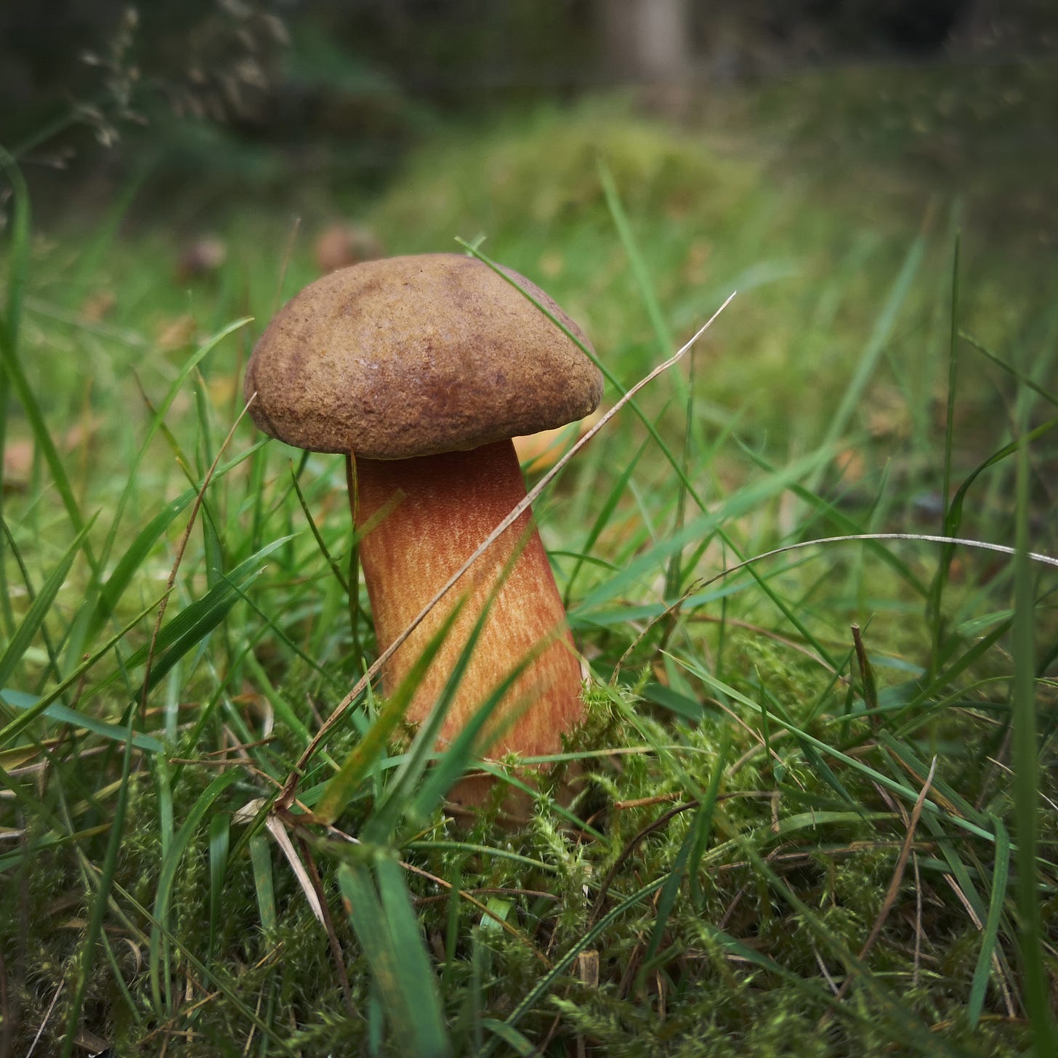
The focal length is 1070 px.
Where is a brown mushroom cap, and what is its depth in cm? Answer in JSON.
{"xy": [416, 362], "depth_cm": 22.1}
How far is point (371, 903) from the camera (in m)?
0.177
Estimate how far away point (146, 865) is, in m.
0.229
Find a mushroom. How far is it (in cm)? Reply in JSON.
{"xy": [439, 470], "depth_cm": 24.8}
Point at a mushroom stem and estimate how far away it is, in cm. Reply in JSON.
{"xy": [515, 607], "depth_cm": 25.3}
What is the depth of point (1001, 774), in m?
0.241
